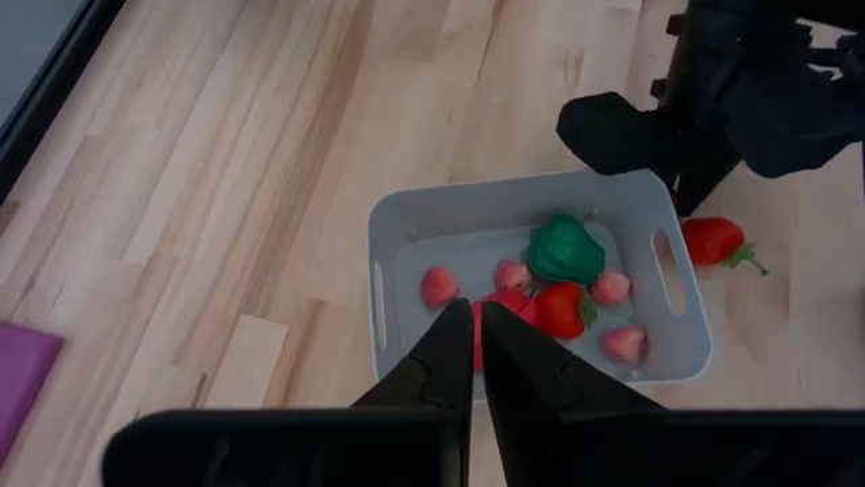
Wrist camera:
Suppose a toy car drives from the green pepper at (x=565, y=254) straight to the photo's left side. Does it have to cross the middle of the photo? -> yes
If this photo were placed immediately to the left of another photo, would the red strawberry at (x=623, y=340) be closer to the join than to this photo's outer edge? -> yes
